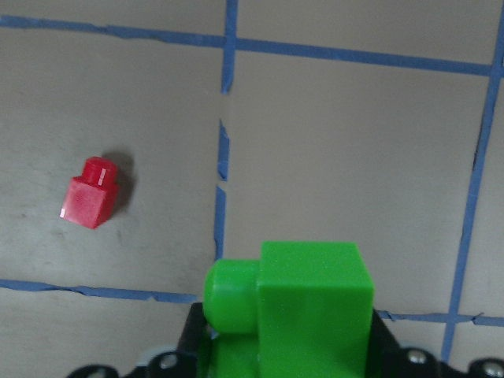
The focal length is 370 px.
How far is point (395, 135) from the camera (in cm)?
33.4
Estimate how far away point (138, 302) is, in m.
0.358
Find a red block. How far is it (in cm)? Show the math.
Location: (91, 193)
Endpoints: (82, 225), (103, 158)
Apparent size = √((103 - 82)² + (225 - 158)²) = 70 px
Actual size ≈ 5.9 cm
Distance = focal length × actual size / apparent size = 370 × 5.9 / 70 = 31.2 cm
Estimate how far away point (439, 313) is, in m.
0.367
